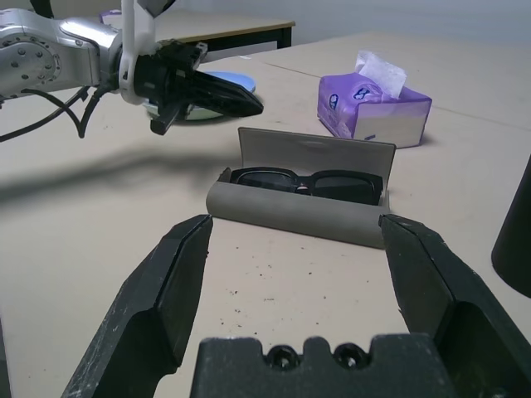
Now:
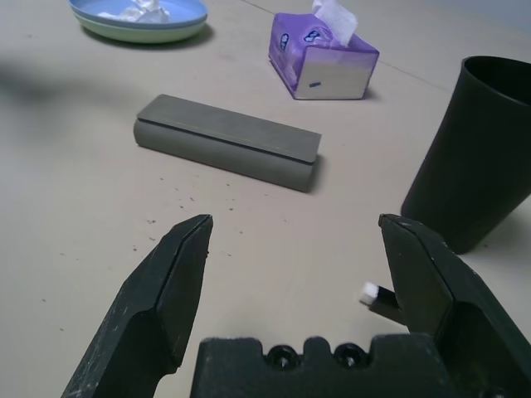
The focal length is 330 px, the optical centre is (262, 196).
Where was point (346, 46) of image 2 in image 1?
[397, 98]
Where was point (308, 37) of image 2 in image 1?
[357, 95]
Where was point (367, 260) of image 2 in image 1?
hidden
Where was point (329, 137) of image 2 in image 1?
[398, 188]
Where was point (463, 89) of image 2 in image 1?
out of view
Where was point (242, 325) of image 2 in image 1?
out of view
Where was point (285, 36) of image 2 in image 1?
[334, 96]
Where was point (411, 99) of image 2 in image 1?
[472, 138]
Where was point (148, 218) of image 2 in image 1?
[231, 289]
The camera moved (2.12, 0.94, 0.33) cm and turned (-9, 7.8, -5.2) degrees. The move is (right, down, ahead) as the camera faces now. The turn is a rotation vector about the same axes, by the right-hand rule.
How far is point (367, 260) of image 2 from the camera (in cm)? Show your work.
Match in image 1: hidden, so can't triangulate
Depth by eye: about 22.0 cm
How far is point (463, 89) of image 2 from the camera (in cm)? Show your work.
Match in image 1: out of view, so can't triangulate
Depth by eye: about 18.2 cm
